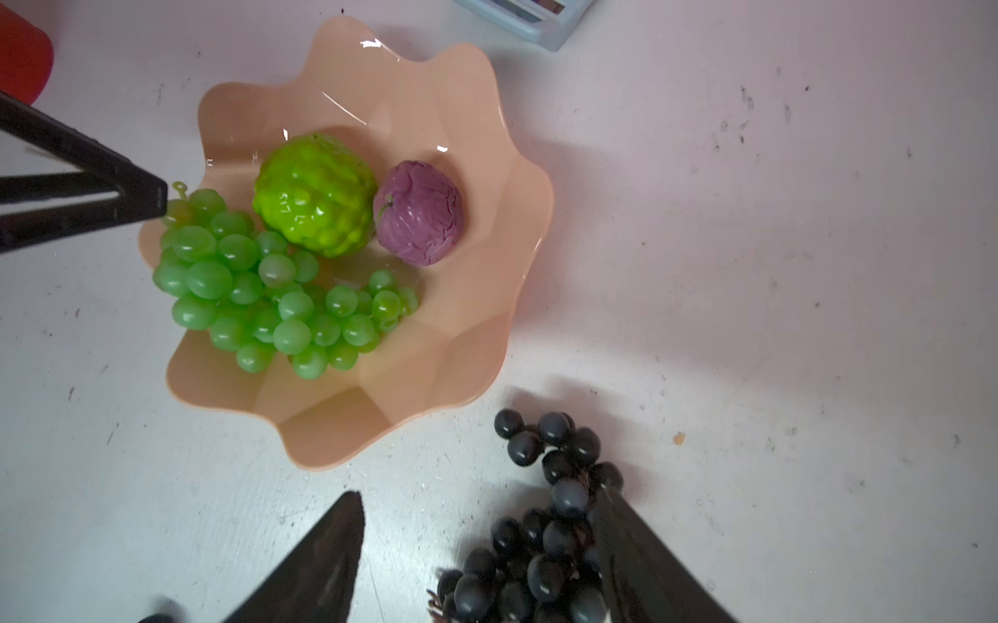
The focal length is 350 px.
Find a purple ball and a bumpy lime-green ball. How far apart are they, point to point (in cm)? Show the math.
Purple ball: pixel (417, 200), depth: about 20.3 cm
Bumpy lime-green ball: pixel (317, 187), depth: about 20.1 cm
Gap across the image: about 5.8 cm
Depth gap = 20.3 - 20.1 = 0.2 cm
Distance = sqrt(gap across the image^2 + depth gap^2) = sqrt(5.8^2 + 0.2^2) = 5.8 cm
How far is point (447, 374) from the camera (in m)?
0.20
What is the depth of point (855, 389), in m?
0.21
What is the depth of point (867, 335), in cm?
21.0
